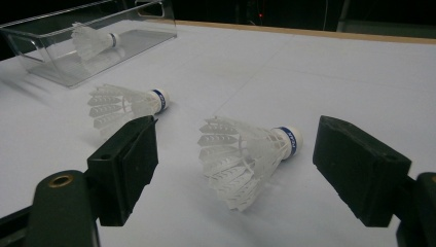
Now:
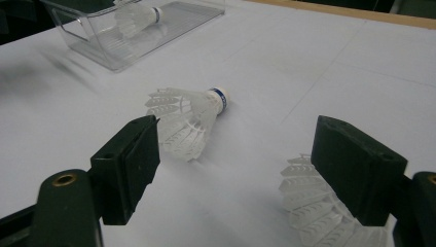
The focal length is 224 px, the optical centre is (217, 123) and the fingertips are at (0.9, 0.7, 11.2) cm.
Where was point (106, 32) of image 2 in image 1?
[65, 57]
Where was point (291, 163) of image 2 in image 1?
[204, 132]
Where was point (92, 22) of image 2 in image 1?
[45, 42]
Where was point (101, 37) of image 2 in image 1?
[59, 61]
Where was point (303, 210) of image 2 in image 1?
[221, 174]
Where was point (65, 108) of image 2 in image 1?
[17, 121]
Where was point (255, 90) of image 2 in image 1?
[195, 91]
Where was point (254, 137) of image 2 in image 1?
[188, 127]
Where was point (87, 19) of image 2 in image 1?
[41, 40]
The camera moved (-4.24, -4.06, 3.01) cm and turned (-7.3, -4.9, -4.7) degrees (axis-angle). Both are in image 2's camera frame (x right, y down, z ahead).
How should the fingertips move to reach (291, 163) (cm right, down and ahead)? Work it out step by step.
In image 1: (204, 132)
Lens distortion: small
With the camera's turn undone = (204, 132) rotated by (7.3, 4.9, 4.7) degrees = (224, 103)
Disparity in x = 224 - 291 = -67 px
Pixels from centre = 224 - 217 = 7 px
Depth = (focal length × move right - pixels from centre × move ahead) / disparity = (224 × (-4.24) - 7 × 3.01) / (-67) = (-949.76 - 21.07) / (-67) = -970.83 / (-67) = 14.5 cm
Right of the camera = (x - centre x) × depth / focal length = (291 - 217) × 14.5 / 224 = 4.8 cm
Down from the camera = (y - centre y) × depth / focal length = (163 - 123) × 14.5 / 224 = 2.6 cm
Offset = (right, down, depth) - fingertips = (4.8, 2.6, 14.5) - (0.9, 0.7, 11.2) = (3.9, 1.9, 3.3) cm
Between the fingers? no
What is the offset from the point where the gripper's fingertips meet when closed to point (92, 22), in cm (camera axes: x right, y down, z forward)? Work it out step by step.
In image 1: (45, 42)
Lens distortion: small
With the camera's turn undone = (45, 42) rotated by (7.3, 4.9, 4.7) degrees = (73, 1)
Disparity in y = 1 - 22 = -21 px
Pixels from centre = 1 - 123 = -122 px
Depth = (focal length × move down - pixels from centre × move ahead) / disparity = (224 × (-4.06) - (-122) × 3.01) / (-21) = (-909.44 - (-367.22)) / (-21) = -542.22 / (-21) = 25.8 cm
Right of the camera ≈ -14.6 cm
Down from the camera ≈ -11.8 cm
Offset = (right, down, depth) - fingertips = (-14.6, -11.8, 25.8) - (0.9, 0.7, 11.2) = (-15.5, -12.5, 14.6) cm
Between the fingers? no
